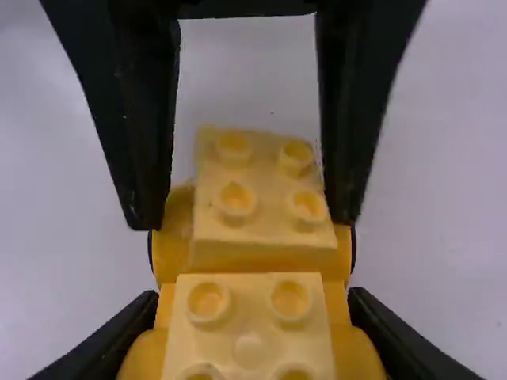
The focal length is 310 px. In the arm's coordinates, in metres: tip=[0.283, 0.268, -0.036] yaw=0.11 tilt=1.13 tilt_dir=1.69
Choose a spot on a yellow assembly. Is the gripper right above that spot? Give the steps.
Yellow assembly: at (249, 344)
Spot straight below the gripper: (256, 307)
Error right in the picture ≈ -0.001 m
Error up in the picture ≈ -0.017 m
Picture right, in the arm's axes = (cos(yaw), sin(yaw)) = (cos(0.11), sin(0.11)) = (0.994, 0.110)
Picture up, in the arm's axes = (-sin(yaw), cos(yaw)) = (-0.110, 0.994)
Move = error right × picture right + error up × picture up = -0.001 × (0.994, 0.110) + (-0.017) × (-0.110, 0.994) = (0.001, -0.017) m
Target = tip + move = (0.283, 0.268) + (0.001, -0.017) = (0.284, 0.251) m
Length of the move = √(0.001² + (-0.017)²) = 0.017 m
Lined up (within 0.02 m)? 0.017 < 0.02, so yes
